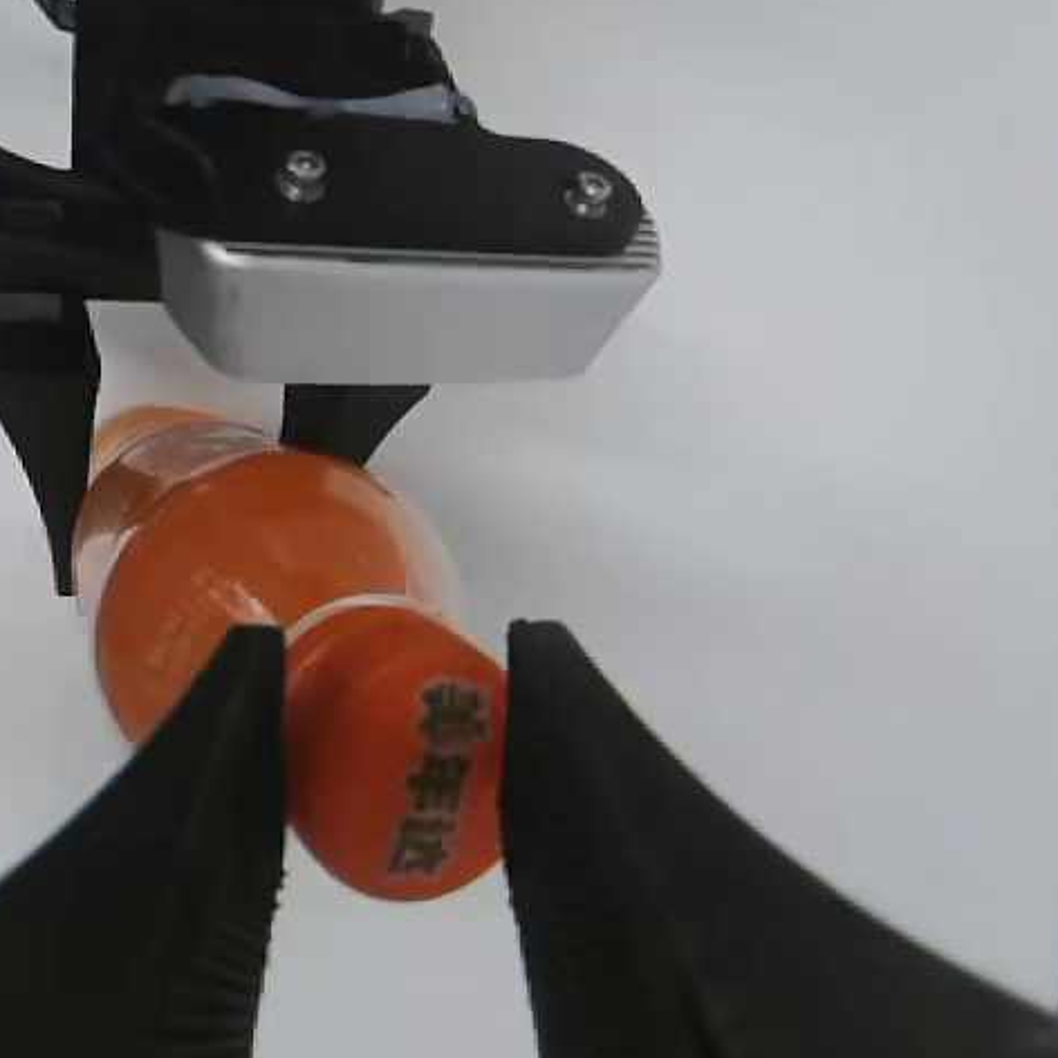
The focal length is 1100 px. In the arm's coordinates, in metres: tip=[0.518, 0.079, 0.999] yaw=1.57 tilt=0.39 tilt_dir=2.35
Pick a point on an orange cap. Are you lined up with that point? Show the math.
Orange cap: pixel (411, 769)
Going straight down, the gripper lands at: (400, 715)
Gap right in the image ≈ -0.002 m
Gap up in the image ≈ -0.003 m
Image right, in the arm's axes = (cos(yaw), sin(yaw)) = (cos(1.57), sin(1.57)) = (0.001, 1.000)
Image up, in the arm's axes = (-sin(yaw), cos(yaw)) = (-1.000, 0.001)
Move = gap right × image right + gap up × image up = -0.002 × (0.001, 1.000) + (-0.003) × (-1.000, 0.001) = (0.003, -0.002) m
New position = tip + move = (0.518, 0.079) + (0.003, -0.002) = (0.521, 0.077) m
Length of the move = √(0.003² + (-0.002)²) = 0.004 m
Lined up (within 0.02 m)? 0.004 < 0.02, so yes
